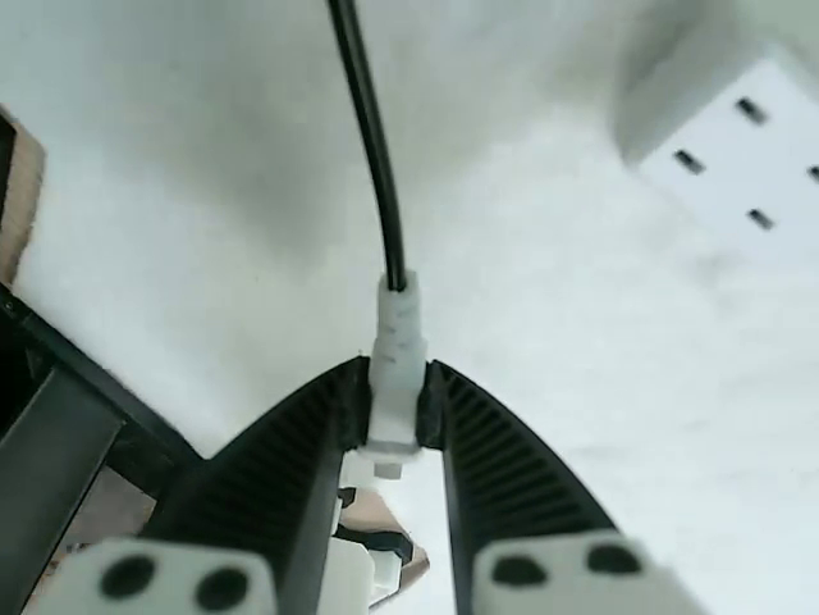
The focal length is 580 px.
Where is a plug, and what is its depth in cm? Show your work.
Position in the image: (398, 331)
Edges: (369, 365), (426, 370)
Size in the image = sqrt((426 - 369)**2 + (370 - 365)**2) = 57 px
Actual size ~ 1.2 cm
Distance = focal length * actual size / size in the image = 580 * 1.2 / 57 = 12.2 cm
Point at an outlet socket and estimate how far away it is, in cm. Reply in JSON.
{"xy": [732, 118], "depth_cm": 10.3}
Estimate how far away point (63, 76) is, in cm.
13.6
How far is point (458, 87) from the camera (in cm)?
12.8
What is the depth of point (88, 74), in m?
0.135
